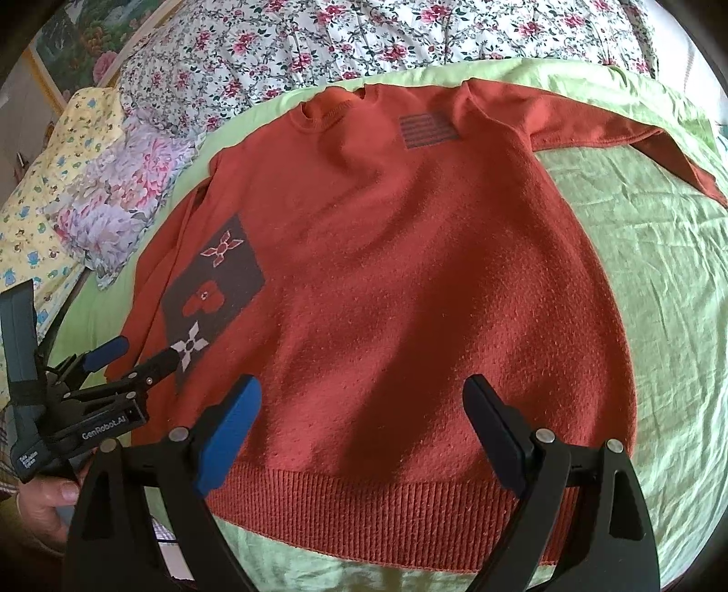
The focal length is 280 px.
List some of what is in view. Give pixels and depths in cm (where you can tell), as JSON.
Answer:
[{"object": "green sheet", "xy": [673, 283]}, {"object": "orange-red sweater", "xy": [432, 296], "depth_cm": 20.4}]

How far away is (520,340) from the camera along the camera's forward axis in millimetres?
154

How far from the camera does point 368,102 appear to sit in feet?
1.164

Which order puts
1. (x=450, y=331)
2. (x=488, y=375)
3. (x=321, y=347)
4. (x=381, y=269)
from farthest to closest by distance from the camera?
(x=381, y=269), (x=321, y=347), (x=450, y=331), (x=488, y=375)

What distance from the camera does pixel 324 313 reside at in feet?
0.747

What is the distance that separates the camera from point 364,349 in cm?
20.0

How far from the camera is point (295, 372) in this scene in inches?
7.88

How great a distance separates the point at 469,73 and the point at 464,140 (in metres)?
0.198

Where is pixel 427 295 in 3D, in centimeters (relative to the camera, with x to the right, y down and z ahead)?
(5.1, -0.3, 20.7)

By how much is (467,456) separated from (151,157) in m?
0.750

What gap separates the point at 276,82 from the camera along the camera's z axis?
42.4 cm

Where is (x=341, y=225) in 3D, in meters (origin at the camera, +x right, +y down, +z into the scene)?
(-0.019, -0.075, 0.272)

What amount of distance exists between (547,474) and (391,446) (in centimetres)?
12.0

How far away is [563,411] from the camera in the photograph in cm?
11.7

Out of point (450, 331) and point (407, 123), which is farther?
point (407, 123)

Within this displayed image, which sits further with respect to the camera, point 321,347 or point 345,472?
point 321,347

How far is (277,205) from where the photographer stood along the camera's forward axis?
0.324 meters
